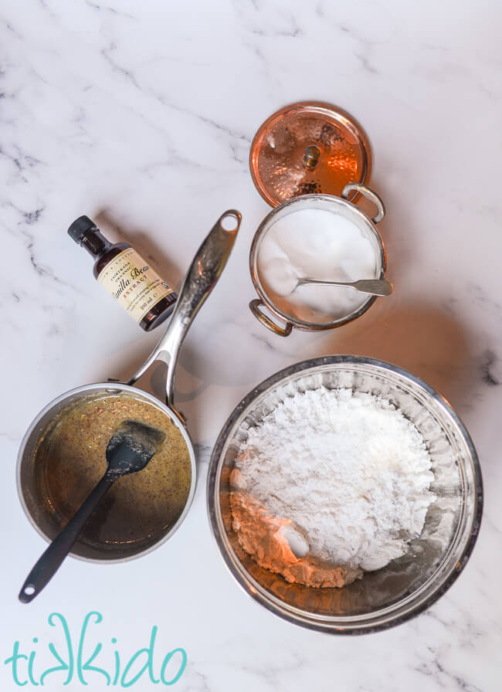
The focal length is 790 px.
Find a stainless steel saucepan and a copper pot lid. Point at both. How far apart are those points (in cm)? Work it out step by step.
Stainless steel saucepan: at (162, 351), depth: about 66.2 cm
Copper pot lid: at (308, 152), depth: about 72.4 cm
Gap in the image plane: about 22.3 cm
Depth gap = 72.4 - 66.2 = 6.2 cm
Total distance = sqrt(gap in the image plane^2 + depth gap^2) = sqrt(22.3^2 + 6.2^2) = 23.1 cm
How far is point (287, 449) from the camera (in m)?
0.67
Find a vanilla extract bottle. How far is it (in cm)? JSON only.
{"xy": [126, 276], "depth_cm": 69.9}
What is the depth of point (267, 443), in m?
0.68
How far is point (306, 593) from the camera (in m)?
0.66
